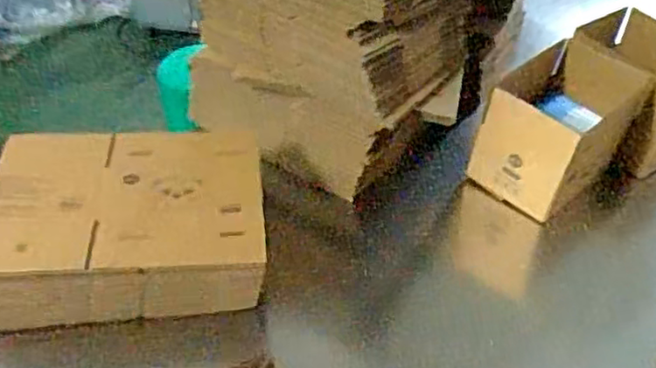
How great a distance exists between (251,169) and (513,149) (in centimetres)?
45.0

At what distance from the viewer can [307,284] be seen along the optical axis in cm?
124.1

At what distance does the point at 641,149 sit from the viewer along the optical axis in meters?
1.25

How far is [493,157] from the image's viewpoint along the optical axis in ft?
3.75

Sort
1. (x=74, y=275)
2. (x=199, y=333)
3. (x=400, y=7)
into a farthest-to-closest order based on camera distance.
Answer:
(x=400, y=7)
(x=199, y=333)
(x=74, y=275)

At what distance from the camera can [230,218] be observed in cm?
94.8

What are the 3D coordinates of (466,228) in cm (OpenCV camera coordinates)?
(26.4, 8.5, 123.9)

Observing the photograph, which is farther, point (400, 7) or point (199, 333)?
point (400, 7)

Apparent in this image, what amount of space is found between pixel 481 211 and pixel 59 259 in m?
0.75

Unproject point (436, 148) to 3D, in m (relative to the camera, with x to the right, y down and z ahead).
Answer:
(0.208, -0.069, 1.248)

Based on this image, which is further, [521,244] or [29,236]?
[521,244]

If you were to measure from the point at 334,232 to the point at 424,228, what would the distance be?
0.17 m

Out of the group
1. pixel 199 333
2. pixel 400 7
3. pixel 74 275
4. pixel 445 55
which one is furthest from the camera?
pixel 445 55

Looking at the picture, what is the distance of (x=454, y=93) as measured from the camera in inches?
46.69

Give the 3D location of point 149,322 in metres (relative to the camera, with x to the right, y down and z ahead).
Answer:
(-0.260, 0.201, 0.954)

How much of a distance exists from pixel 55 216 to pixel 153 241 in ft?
0.52

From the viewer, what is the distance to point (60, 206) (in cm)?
96.6

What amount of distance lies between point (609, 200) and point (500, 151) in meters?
0.35

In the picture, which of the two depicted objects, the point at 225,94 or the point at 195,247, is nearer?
the point at 195,247

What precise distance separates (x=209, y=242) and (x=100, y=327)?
0.20 metres

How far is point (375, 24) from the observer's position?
41.11 inches

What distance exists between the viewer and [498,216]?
1.25m

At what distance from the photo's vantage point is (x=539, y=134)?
42.53 inches
